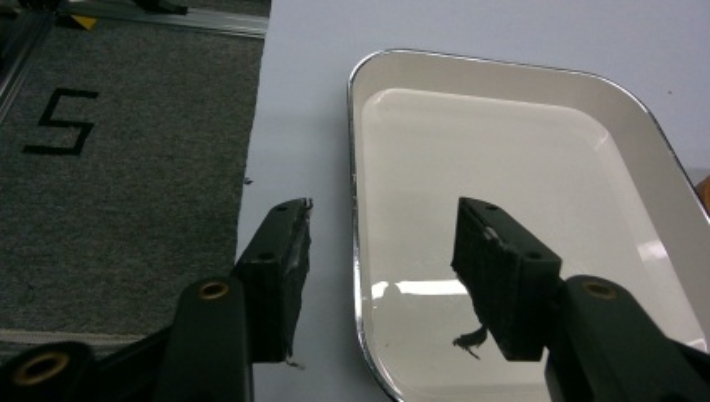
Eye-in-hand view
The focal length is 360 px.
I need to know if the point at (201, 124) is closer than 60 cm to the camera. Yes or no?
No.
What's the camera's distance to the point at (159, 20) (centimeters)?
108.7 cm.
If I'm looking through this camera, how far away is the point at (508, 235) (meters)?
0.079 m.
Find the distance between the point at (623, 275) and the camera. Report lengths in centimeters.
16.0 cm.
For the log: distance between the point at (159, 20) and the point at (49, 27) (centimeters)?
27.9 cm.
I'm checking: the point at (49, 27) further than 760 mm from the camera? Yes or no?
Yes.
